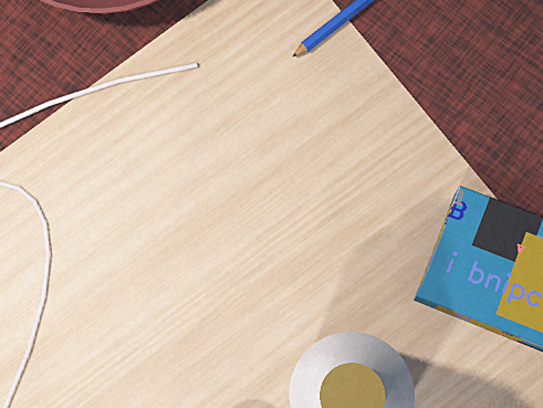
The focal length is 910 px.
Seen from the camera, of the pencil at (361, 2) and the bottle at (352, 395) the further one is the pencil.
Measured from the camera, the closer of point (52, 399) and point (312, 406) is point (312, 406).
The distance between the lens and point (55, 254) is 0.595m.
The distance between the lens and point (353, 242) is 0.581m.
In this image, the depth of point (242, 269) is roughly 0.583m.
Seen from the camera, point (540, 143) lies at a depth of 0.585m.
